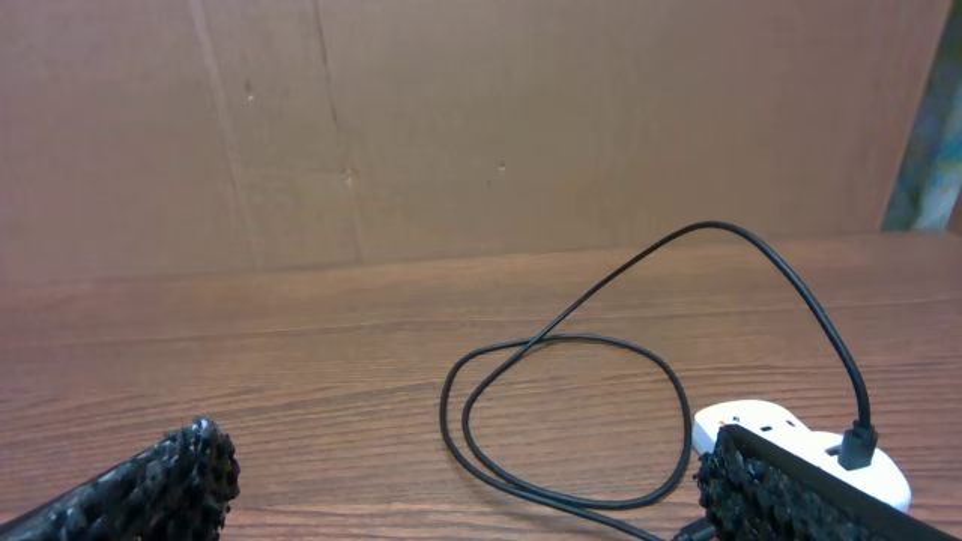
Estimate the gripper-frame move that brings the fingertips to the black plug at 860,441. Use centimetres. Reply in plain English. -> Move 18.3 cm to the right, 10.0 cm down and 10.5 cm forward.
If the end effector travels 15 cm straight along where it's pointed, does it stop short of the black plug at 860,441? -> No
